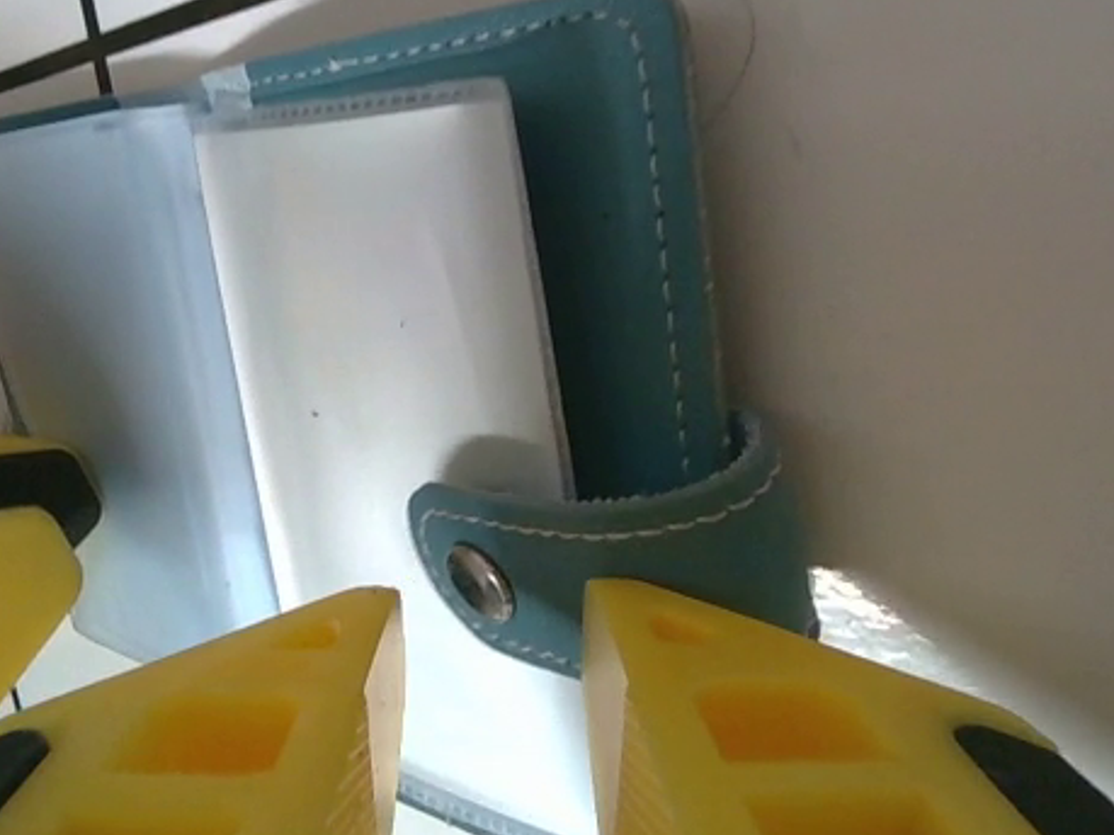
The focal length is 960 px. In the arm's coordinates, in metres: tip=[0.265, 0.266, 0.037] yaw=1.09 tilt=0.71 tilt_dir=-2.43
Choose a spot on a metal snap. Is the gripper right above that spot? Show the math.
Metal snap: at (476, 574)
Going straight down, the gripper lands at: (533, 604)
Offset right in the image ≈ -0.007 m
Offset up in the image ≈ 0.001 m
Image right, in the arm's axes = (cos(yaw), sin(yaw)) = (cos(1.09), sin(1.09)) = (0.462, 0.887)
Image up, in the arm's axes = (-sin(yaw), cos(yaw)) = (-0.887, 0.462)
Move = offset right × image right + offset up × image up = -0.007 × (0.462, 0.887) + 0.001 × (-0.887, 0.462) = (-0.004, -0.006) m
Goal = tip + move = (0.265, 0.266) + (-0.004, -0.006) = (0.261, 0.260) m
Distance to move = √((-0.004)² + (-0.006)²) = 0.007 m
Lined up (within 0.02 m)? 0.007 < 0.02, so yes
